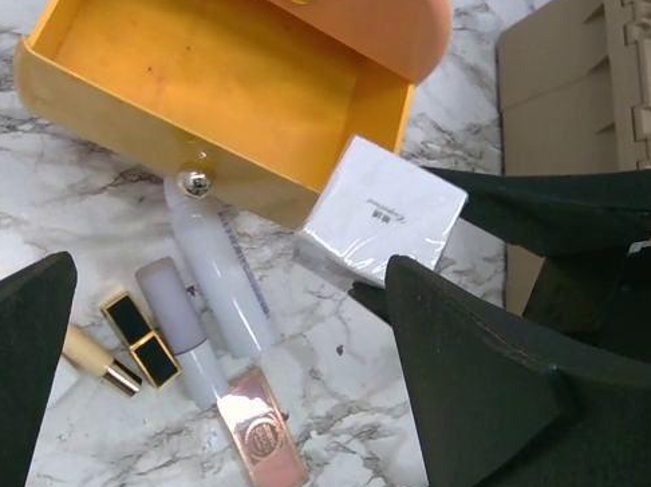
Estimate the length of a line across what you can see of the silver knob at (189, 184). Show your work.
Real size: about 2.0 cm
Endpoints: (177, 184), (212, 184)
Apparent size = 212 - 177 = 35 px
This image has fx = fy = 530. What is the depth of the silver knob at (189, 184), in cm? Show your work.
Depth = focal length * real size / apparent size = 530 * 2.0 / 35 = 30.3 cm
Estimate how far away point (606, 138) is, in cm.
48.5
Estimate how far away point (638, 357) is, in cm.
17.8
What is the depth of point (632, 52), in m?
0.456
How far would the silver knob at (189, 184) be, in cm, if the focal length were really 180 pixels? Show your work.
Depth = focal length * real size / apparent size = 180 * 2.0 / 35 = 10.3 cm
